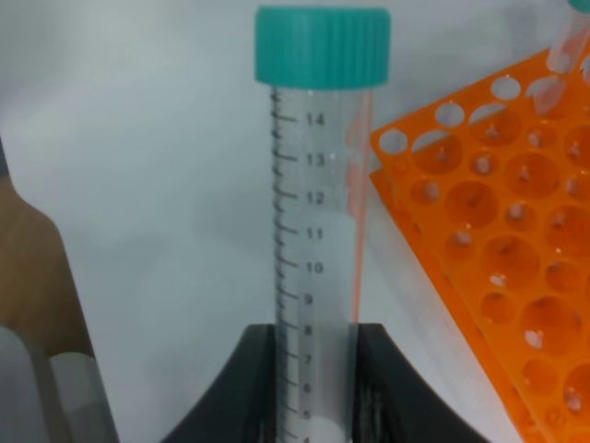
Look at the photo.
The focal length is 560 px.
<question>Is the spot at pixel (145, 205) or is the spot at pixel (404, 148) the farther one from the camera?</question>
<answer>the spot at pixel (145, 205)</answer>
<question>Please identify which of the spot at pixel (184, 302) and the spot at pixel (487, 384) is nearest the camera.</question>
<answer>the spot at pixel (487, 384)</answer>
<question>How far from the spot at pixel (487, 384) is the spot at pixel (404, 148)? Roughly is fine.</question>
<answer>14 cm</answer>
<question>Check whether the distance from the camera to the spot at pixel (202, 189) is below 20 cm. Answer yes or no.</question>
<answer>no</answer>
<question>How far away does the spot at pixel (255, 292) sit from the point where this was shot? Roughly is fine.</question>
<answer>36 cm</answer>
<question>How far is the spot at pixel (414, 57) from me, looking through this camera? Roughly is fine.</question>
<answer>41 cm</answer>
<question>Could you work out the distance between the spot at pixel (414, 57) and the spot at pixel (145, 205)? Roughly is fine.</question>
<answer>22 cm</answer>
